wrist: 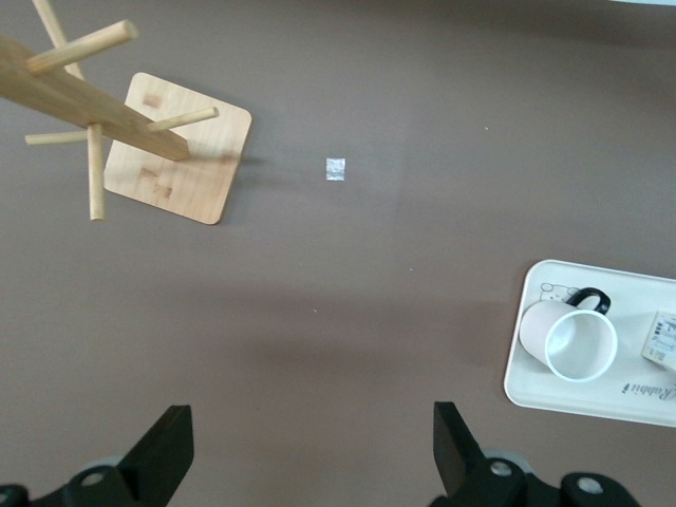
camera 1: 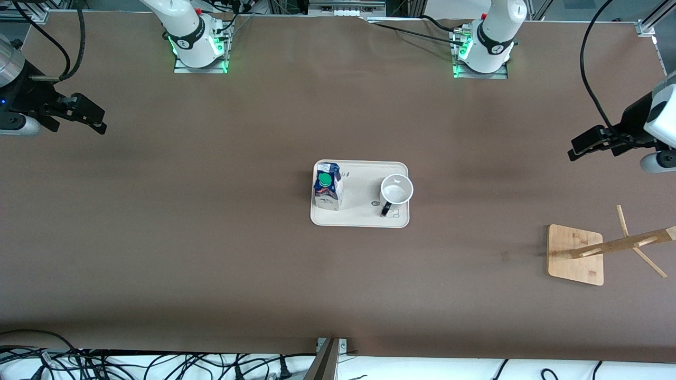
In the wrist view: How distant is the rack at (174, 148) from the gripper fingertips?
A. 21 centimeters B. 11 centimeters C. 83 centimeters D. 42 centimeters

D

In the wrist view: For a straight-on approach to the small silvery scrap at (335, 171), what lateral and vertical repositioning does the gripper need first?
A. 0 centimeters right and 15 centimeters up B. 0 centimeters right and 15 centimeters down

A

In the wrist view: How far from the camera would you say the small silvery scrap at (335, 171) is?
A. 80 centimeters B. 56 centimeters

B

